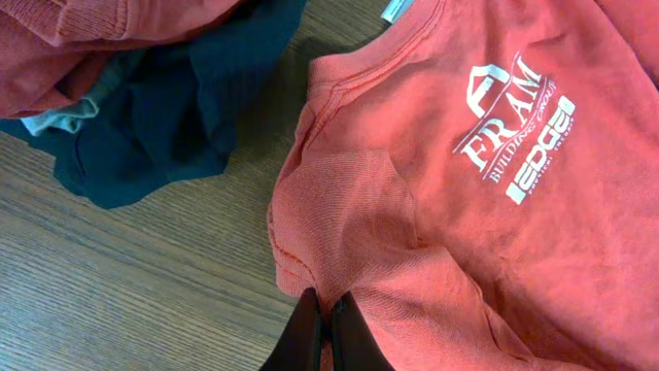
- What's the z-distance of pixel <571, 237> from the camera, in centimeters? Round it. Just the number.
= 25
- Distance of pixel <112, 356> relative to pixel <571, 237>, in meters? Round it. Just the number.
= 0.32
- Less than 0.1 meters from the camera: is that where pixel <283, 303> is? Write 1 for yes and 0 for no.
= 0
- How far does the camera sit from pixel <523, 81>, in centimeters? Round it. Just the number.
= 25
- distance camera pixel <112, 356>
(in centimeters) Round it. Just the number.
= 18
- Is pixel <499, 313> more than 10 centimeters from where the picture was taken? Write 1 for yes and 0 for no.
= 1
